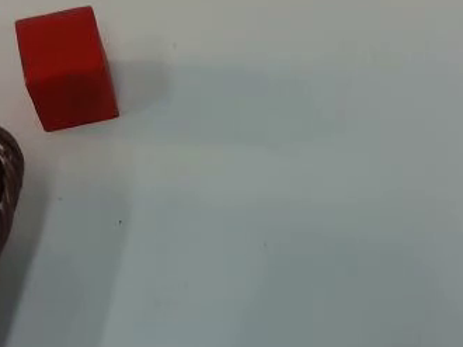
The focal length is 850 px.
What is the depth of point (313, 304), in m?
0.487
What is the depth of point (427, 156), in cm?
52.8
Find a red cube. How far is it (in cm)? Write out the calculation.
Location: (66, 66)
Endpoints: (24, 78), (107, 60)
Span in the image = √((107 - 24)² + (78 - 60)²) = 85 px
True span ≈ 5.0 cm
Depth = focal length × true span / span in the image = 850 × 5.0 / 85 = 50.0 cm
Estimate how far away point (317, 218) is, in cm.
51.2
